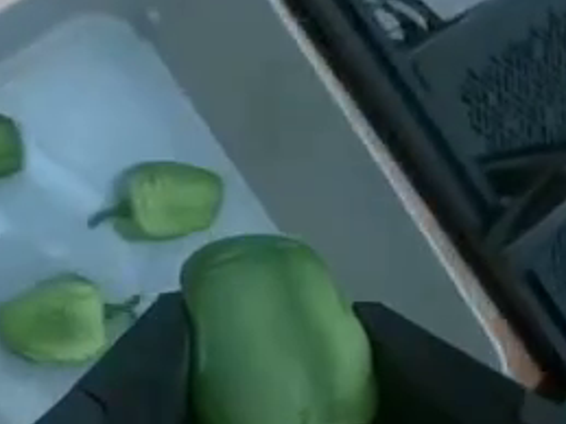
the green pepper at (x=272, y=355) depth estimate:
9 cm
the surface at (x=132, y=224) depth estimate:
24 cm
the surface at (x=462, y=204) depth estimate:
30 cm
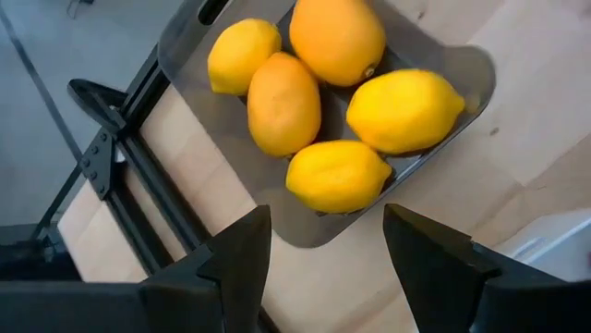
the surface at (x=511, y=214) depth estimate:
19 cm
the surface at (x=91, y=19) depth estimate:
177 cm
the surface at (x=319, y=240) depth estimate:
24 cm
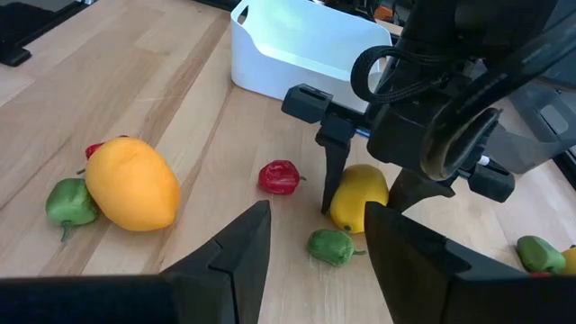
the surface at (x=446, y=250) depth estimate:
7 cm
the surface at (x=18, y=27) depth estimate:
33 cm
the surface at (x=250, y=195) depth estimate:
27 cm
